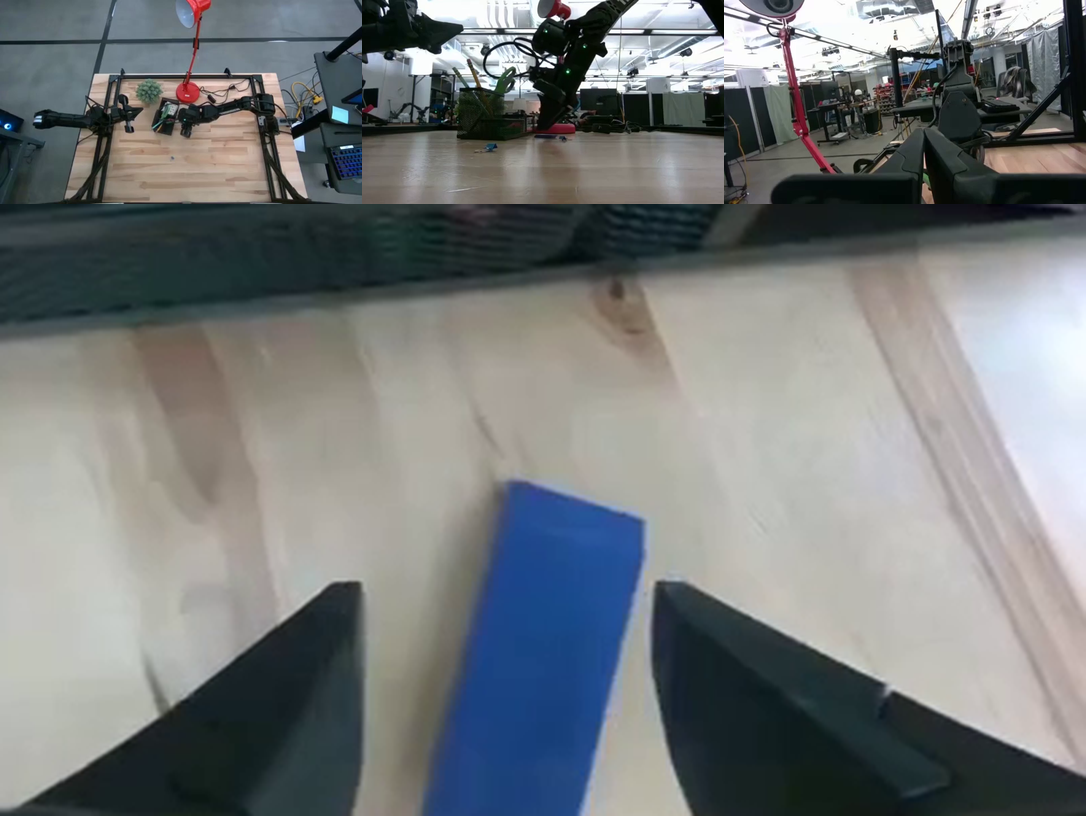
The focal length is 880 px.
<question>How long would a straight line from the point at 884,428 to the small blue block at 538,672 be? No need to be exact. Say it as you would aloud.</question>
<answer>six centimetres</answer>
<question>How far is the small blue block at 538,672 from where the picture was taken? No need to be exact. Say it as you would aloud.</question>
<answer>twelve centimetres</answer>
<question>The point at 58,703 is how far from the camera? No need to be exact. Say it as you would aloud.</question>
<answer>twelve centimetres</answer>
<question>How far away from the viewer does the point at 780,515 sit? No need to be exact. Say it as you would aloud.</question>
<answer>thirteen centimetres</answer>
